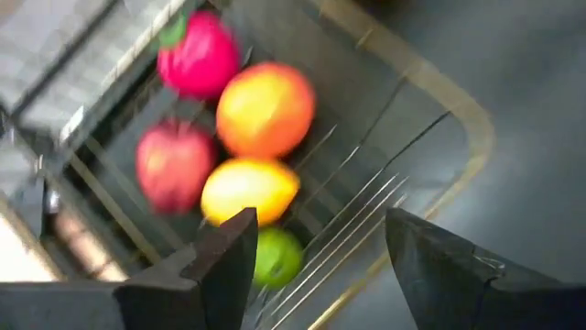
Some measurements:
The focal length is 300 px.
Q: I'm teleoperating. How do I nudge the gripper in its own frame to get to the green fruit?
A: 2.4 cm to the left, 8.6 cm down and 9.3 cm forward from the fingertips.
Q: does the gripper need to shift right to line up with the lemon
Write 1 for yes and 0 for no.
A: 0
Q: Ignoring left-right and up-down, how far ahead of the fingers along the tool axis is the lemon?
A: Still 11.4 cm.
